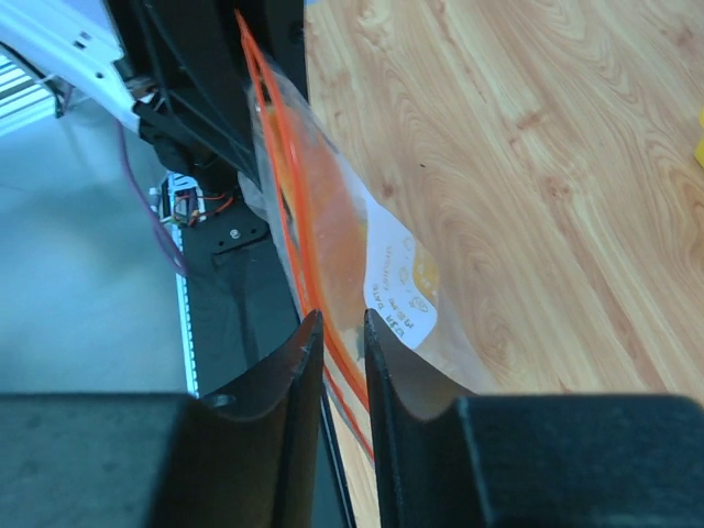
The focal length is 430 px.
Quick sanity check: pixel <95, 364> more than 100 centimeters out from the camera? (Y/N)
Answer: N
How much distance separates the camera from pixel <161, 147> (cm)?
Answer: 40.5 centimeters.
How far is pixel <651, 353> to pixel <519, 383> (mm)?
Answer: About 108 millimeters apart.
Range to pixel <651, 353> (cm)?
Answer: 34.5 centimeters.
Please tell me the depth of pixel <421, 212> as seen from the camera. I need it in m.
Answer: Roughly 0.445 meters.
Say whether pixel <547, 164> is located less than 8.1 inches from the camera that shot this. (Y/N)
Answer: N
